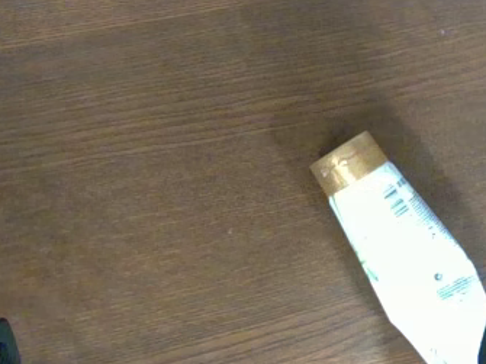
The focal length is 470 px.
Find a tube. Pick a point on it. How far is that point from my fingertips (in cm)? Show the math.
Where the fingertips would meet: at (248, 343), depth ≈ 9.5 cm
Tube: at (417, 264), depth ≈ 30.7 cm
Forward = object depth − fingertip depth = 30.7 − 9.5 = 21.2 cm
Right of the fingertips ≈ 10.8 cm
Down from the fingertips ≈ 2.4 cm
Straight-line distance = √(forward² + right² + down²) = √(21.2² + 10.8² + 2.4²) = 23.9 cm
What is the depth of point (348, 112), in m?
0.36
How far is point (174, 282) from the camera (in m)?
0.34
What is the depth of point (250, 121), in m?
0.36
